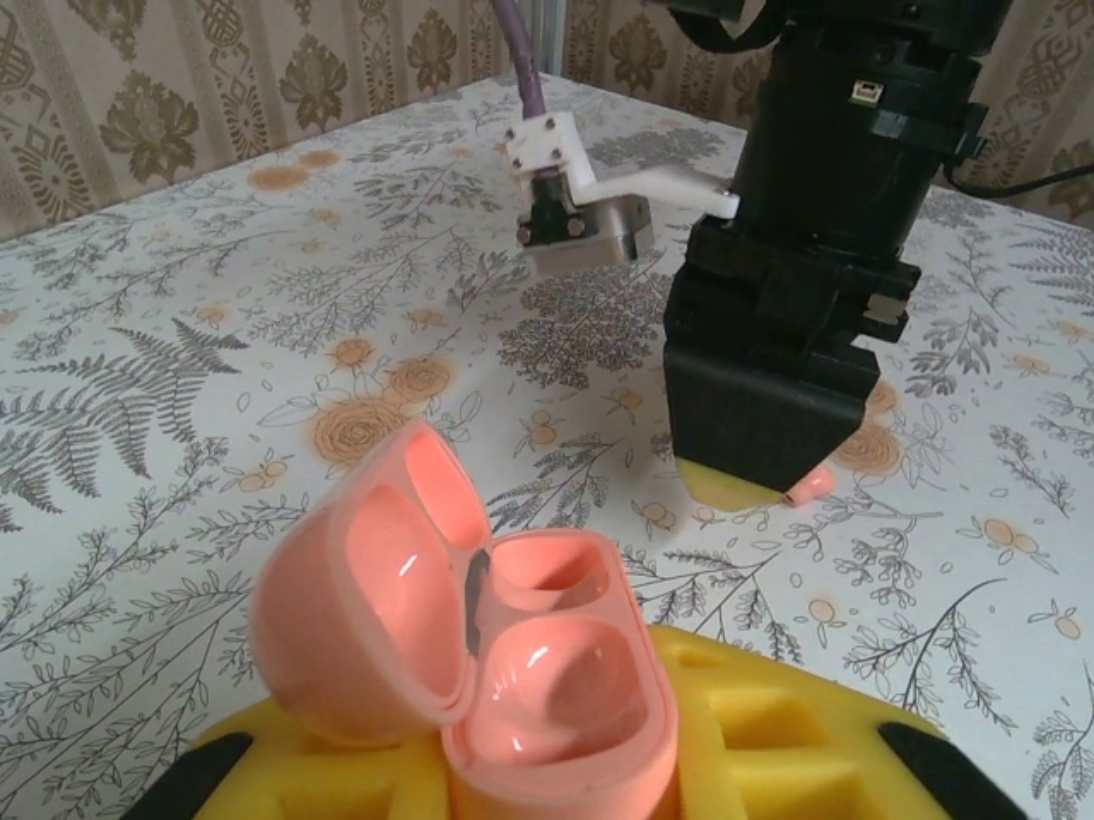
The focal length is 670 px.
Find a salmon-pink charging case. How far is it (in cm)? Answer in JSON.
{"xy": [404, 624], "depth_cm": 6.9}
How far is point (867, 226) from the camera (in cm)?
18.6
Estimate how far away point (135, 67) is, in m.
0.431
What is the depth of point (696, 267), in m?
0.197
